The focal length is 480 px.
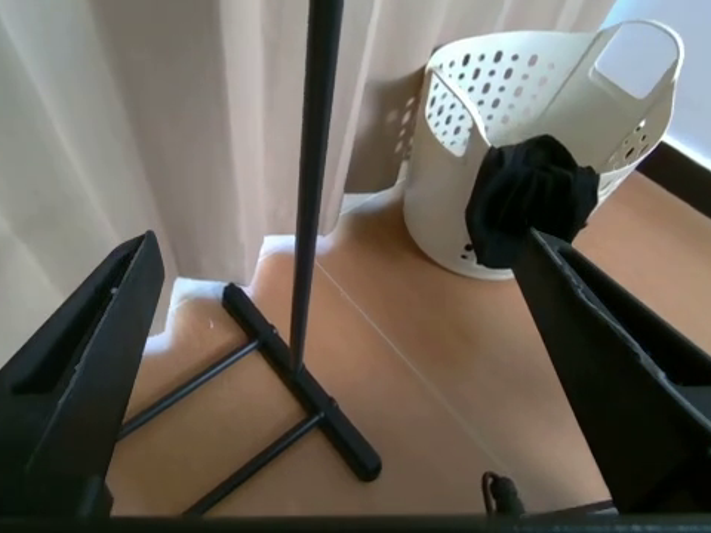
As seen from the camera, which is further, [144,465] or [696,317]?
[696,317]

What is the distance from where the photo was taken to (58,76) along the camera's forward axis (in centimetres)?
41.5

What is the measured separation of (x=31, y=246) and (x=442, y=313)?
0.68 m

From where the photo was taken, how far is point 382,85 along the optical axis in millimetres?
823

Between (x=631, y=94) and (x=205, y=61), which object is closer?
(x=205, y=61)

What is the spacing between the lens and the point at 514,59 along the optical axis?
0.97 m

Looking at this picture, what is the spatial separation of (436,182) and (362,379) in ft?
1.17

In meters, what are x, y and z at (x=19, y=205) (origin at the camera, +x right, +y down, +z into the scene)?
(-0.369, -0.068, 0.496)

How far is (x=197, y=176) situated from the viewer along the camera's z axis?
64.0 centimetres

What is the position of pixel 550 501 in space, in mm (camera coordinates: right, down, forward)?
(293, 358, 767)

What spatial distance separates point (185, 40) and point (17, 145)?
0.640ft

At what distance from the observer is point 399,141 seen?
3.078 ft

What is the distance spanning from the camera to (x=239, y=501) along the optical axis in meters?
0.69

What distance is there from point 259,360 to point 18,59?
22.67 inches

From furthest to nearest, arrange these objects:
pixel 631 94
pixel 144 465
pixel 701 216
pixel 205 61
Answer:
pixel 701 216 → pixel 631 94 → pixel 144 465 → pixel 205 61

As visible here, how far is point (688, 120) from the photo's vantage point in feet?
3.73

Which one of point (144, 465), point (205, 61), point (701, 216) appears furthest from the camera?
point (701, 216)

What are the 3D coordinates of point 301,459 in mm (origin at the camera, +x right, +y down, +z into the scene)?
(-86, 298, 743)

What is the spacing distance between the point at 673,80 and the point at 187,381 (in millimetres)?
924

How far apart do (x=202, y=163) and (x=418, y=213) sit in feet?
1.48

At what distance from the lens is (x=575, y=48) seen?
939mm

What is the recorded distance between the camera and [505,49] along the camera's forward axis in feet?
3.12

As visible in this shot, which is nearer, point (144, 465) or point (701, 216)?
point (144, 465)
